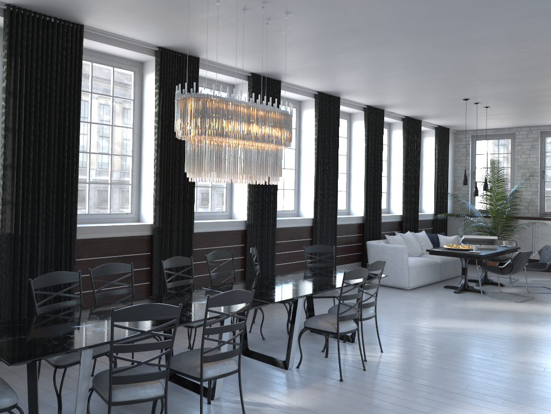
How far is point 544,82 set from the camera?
23.0 ft

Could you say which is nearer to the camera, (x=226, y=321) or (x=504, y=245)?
(x=226, y=321)

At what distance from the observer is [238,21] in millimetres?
4757

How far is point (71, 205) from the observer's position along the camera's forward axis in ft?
16.1

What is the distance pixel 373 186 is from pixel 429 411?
5935 mm

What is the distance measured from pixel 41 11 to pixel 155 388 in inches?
147

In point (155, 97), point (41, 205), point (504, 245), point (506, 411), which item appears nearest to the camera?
point (506, 411)

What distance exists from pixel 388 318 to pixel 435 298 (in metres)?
1.68

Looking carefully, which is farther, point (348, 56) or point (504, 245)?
point (504, 245)

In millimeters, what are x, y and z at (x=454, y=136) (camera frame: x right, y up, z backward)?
(4611, 1327, -12250)

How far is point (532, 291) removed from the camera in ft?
27.0

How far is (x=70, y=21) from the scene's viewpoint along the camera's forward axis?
191 inches

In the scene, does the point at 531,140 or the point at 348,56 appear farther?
the point at 531,140

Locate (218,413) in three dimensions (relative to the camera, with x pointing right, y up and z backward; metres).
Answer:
(-0.41, -1.63, -3.45)

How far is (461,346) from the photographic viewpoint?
511cm

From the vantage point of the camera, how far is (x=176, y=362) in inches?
127

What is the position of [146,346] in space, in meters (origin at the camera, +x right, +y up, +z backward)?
(-0.75, -0.92, -2.77)

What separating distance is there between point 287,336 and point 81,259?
2392mm

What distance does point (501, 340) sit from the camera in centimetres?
537

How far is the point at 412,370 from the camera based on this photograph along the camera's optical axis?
440 centimetres

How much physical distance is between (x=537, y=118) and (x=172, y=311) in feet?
32.3

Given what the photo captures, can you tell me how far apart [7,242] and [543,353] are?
214 inches

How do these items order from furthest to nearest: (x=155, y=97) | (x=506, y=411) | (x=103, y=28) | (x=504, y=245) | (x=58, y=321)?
1. (x=504, y=245)
2. (x=155, y=97)
3. (x=103, y=28)
4. (x=506, y=411)
5. (x=58, y=321)
